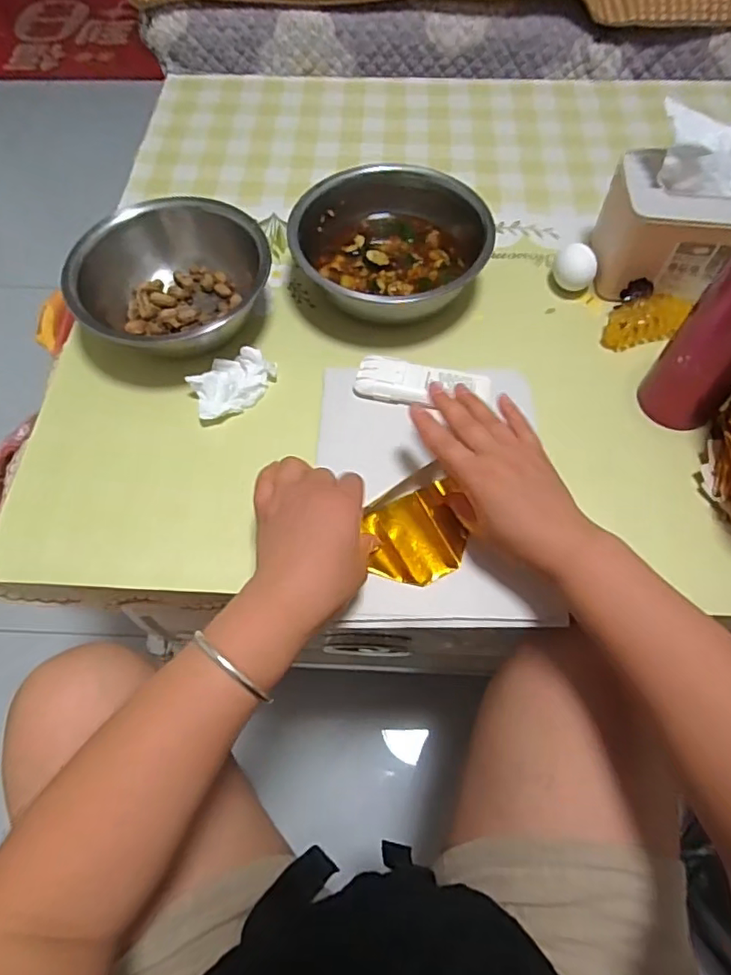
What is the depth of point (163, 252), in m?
0.506
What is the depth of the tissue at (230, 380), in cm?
53.0
